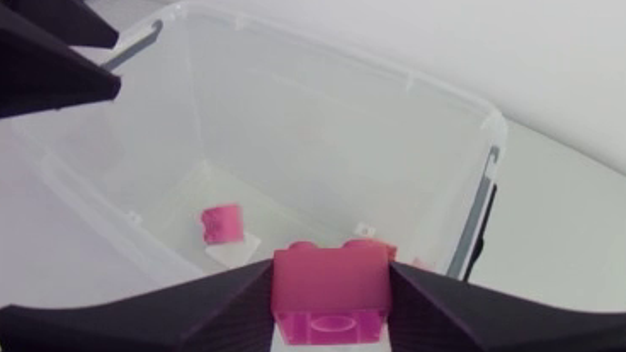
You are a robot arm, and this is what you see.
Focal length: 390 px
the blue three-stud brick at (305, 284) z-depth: not found
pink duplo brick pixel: (334, 289)
